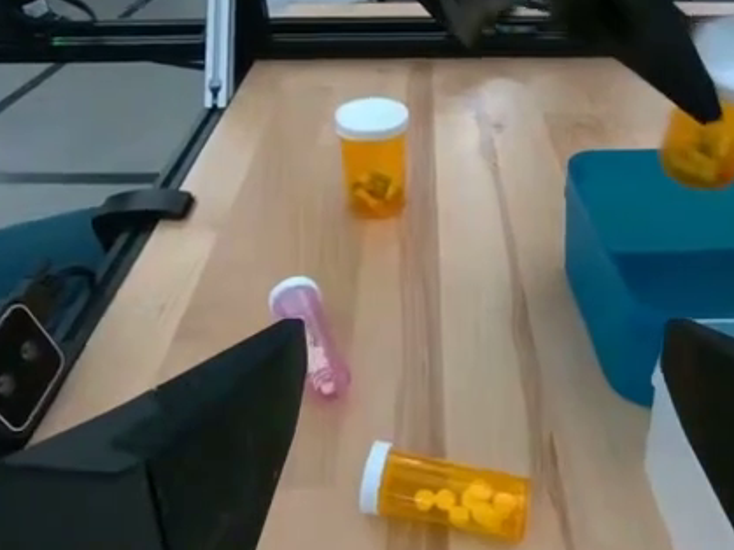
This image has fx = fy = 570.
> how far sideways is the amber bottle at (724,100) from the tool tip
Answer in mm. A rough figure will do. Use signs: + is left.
-99
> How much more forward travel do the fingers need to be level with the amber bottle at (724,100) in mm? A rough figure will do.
118
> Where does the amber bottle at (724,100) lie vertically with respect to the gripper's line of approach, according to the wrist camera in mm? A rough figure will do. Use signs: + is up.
32
